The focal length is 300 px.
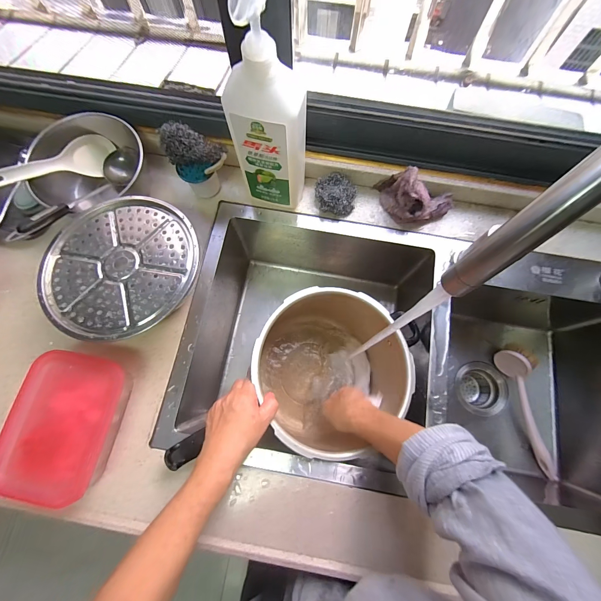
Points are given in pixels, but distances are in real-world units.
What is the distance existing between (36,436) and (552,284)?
794 millimetres

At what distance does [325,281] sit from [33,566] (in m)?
1.511

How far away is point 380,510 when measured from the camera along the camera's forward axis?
0.409 meters

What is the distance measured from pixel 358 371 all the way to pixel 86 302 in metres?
0.475

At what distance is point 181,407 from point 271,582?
462 mm

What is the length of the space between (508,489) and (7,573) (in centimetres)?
162.6

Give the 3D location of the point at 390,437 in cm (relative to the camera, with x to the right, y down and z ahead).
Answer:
(11.5, 17.5, 38.1)

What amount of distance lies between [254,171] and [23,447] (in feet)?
1.562

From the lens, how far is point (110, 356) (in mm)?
453

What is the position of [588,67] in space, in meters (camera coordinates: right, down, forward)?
(0.538, -0.436, 0.558)

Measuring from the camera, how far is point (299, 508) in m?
0.406

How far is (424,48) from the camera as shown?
587mm

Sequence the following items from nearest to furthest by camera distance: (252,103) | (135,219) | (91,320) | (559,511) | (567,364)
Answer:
(252,103) → (91,320) → (135,219) → (559,511) → (567,364)

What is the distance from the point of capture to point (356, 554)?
387 millimetres

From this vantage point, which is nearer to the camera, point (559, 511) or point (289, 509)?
point (289, 509)

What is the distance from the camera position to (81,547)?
1219 mm

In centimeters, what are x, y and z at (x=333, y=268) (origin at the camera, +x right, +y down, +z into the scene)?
(7.4, -7.4, 67.8)

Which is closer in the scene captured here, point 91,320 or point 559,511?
point 91,320

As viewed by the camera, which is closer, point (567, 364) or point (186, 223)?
point (186, 223)

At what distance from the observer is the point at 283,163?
40.8 cm

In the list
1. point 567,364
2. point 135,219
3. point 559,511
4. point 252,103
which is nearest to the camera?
point 252,103

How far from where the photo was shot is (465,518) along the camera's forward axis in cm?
25.4

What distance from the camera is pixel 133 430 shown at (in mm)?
428
